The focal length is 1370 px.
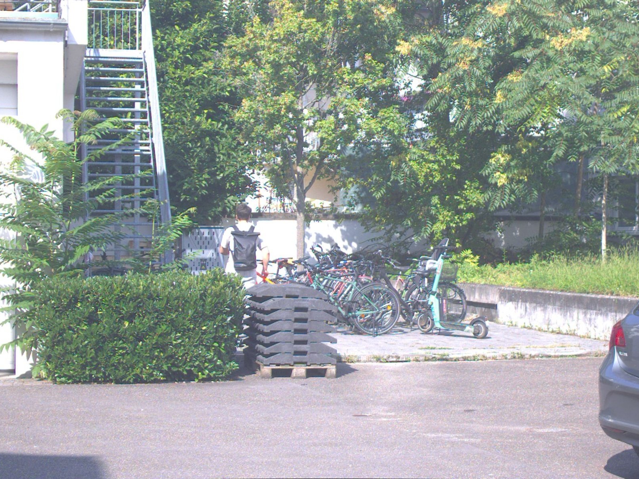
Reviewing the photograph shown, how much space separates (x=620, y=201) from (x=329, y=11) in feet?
22.2

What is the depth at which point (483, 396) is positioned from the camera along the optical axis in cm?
1310

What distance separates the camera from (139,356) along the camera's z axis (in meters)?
13.7

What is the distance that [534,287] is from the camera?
68.1 feet

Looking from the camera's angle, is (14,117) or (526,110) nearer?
(14,117)

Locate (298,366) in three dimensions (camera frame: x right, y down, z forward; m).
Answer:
(-0.23, 1.33, 14.40)

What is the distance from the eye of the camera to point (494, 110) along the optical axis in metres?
22.7

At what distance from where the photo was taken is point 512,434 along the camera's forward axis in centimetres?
1081

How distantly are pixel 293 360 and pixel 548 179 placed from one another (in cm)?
1110

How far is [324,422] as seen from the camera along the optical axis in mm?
11444

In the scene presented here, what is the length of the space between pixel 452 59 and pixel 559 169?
10.5 ft

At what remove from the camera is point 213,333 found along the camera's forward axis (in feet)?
45.6

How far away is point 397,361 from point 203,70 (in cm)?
1198

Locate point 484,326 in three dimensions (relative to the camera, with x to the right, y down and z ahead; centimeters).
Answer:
(222, 117, 1842)

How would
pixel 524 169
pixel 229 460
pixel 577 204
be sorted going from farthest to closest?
pixel 577 204, pixel 524 169, pixel 229 460

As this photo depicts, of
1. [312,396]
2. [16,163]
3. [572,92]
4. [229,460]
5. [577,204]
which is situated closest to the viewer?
[229,460]

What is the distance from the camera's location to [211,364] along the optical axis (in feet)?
45.5

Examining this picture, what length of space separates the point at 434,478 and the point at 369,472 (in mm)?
437

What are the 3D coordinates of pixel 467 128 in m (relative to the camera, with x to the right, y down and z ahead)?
(2.46, -1.84, 22.77)

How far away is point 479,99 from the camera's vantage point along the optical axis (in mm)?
22640

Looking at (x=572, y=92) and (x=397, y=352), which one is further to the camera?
(x=572, y=92)

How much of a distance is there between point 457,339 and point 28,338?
19.5ft

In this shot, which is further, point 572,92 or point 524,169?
point 524,169
